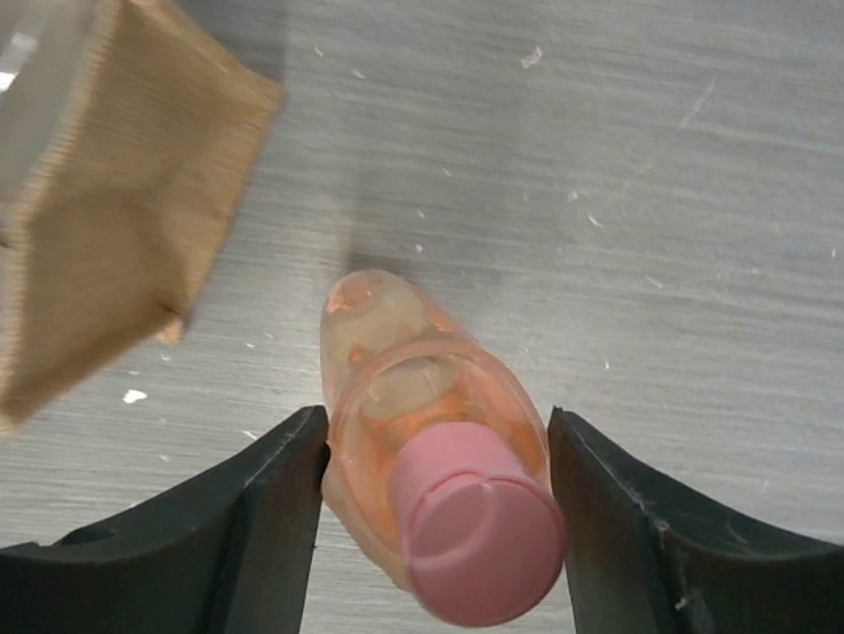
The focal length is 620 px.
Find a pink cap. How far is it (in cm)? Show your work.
Pixel: (480, 529)
Edge pixels: (454, 422), (504, 622)
Size in the image = √((504 − 454)² + (622 − 422)²) = 206 px
Actual size ≈ 3.8 cm
Distance = focal length × actual size ÷ size in the image = 620 × 3.8 ÷ 206 = 11.4 cm
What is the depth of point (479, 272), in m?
0.333
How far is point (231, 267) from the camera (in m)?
0.320
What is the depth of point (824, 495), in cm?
38.3
